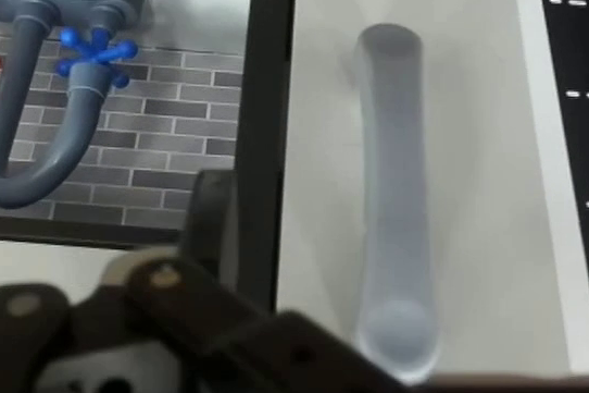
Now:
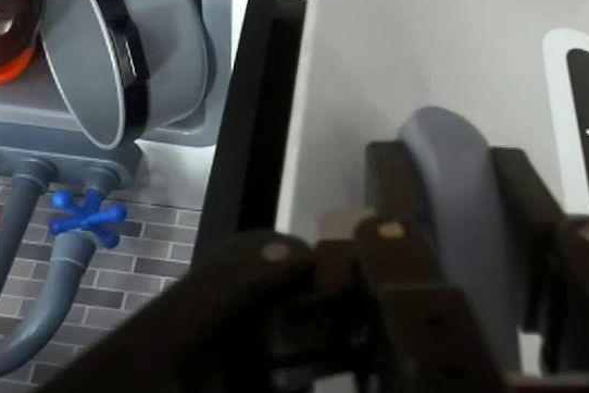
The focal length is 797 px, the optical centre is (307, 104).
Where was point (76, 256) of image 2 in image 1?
[95, 84]
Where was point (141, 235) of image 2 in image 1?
[148, 78]
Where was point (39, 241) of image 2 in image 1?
[46, 87]
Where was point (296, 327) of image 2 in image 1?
on the gripper
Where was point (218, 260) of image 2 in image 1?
on the gripper
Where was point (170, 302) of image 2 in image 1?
on the gripper
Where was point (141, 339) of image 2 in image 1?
on the gripper
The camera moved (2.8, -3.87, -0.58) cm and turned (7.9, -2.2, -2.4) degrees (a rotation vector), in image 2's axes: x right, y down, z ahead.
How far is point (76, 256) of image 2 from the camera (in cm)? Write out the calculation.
In image 1: (95, 84)
Lens distortion: small
Without the rotation = (95, 84) rotated by (-7.9, 2.2, 2.4) degrees = (125, 186)
Shift in y = 186 - 256 = -70 px
Pixels from centre = 186 - 104 = 82 px
Depth = (focal length * move down - pixels from centre * move ahead) / shift = (797 * (-3.87) - 82 * (-0.58)) / (-70) = (-3084.39 - (-47.56)) / (-70) = -3036.83 / (-70) = 43.4 cm
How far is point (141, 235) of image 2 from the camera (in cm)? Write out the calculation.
In image 1: (148, 78)
Lens distortion: small
Without the rotation = (148, 78) rotated by (-7.9, 2.2, 2.4) degrees = (178, 182)
Shift in y = 182 - 235 = -53 px
Pixels from centre = 182 - 104 = 78 px
Depth = (focal length * move down - pixels from centre * move ahead) / shift = (797 * (-3.87) - 78 * (-0.58)) / (-53) = (-3084.39 - (-45.24)) / (-53) = -3039.15 / (-53) = 57.3 cm
